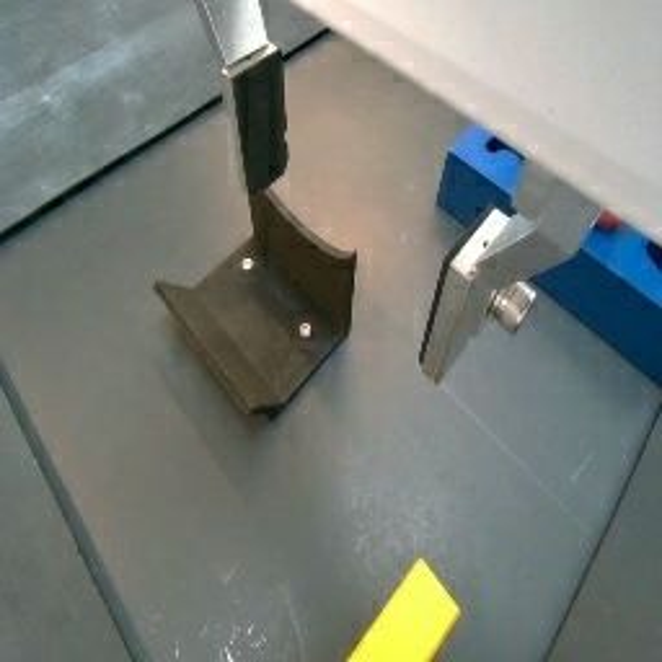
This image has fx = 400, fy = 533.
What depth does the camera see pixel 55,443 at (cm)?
30.0 centimeters
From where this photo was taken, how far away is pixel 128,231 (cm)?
39.4 centimeters
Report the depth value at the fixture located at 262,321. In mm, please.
341 millimeters
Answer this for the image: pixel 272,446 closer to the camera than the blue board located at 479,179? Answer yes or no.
yes
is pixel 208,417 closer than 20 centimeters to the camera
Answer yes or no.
no
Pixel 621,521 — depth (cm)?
26.7 centimeters
